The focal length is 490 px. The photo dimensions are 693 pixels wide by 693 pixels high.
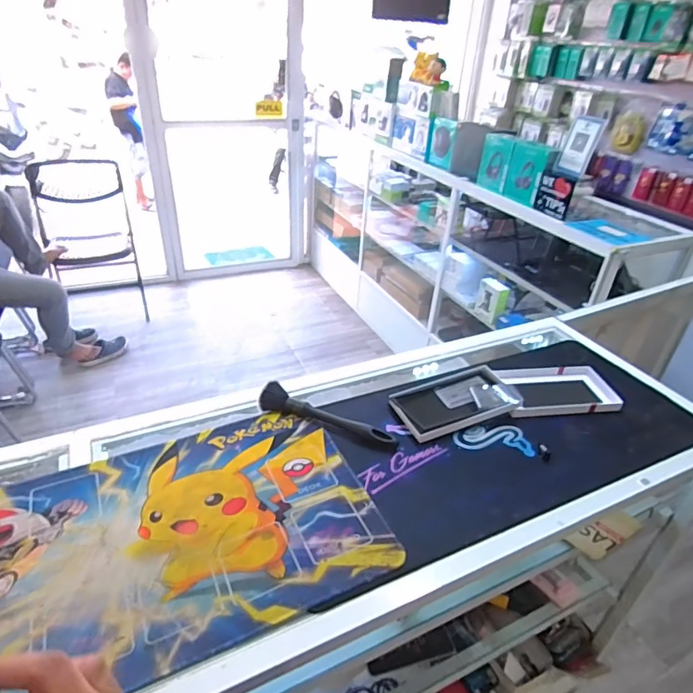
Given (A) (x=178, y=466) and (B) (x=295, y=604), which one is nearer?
(B) (x=295, y=604)

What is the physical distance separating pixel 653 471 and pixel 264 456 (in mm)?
529

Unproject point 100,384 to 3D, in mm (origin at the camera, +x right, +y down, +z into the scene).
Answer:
(-1193, 184, 2357)

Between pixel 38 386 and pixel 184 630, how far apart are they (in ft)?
7.552

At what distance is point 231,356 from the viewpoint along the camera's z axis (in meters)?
2.610

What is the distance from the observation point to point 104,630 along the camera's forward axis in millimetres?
457

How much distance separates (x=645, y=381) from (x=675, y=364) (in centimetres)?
165.5

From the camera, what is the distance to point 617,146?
7.461 feet

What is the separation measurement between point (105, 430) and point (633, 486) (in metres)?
0.726

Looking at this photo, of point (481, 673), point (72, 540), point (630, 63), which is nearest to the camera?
point (72, 540)

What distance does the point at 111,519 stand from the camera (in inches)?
22.07

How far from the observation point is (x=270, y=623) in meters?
0.476

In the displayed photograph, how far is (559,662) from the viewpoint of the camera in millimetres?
1038

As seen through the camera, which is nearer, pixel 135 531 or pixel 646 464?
pixel 135 531

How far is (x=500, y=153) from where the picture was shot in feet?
5.646

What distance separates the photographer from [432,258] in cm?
224.3

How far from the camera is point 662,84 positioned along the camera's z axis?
2.017 meters

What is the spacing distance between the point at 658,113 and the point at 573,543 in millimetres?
2061

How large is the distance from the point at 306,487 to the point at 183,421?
237 millimetres

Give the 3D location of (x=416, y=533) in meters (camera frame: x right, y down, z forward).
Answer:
(0.081, 0.219, 0.569)

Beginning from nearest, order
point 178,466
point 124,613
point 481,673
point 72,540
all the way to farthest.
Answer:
1. point 124,613
2. point 72,540
3. point 178,466
4. point 481,673

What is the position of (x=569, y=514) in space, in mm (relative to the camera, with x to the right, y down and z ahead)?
(275, 207, 600)

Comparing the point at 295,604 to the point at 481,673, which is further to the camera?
the point at 481,673
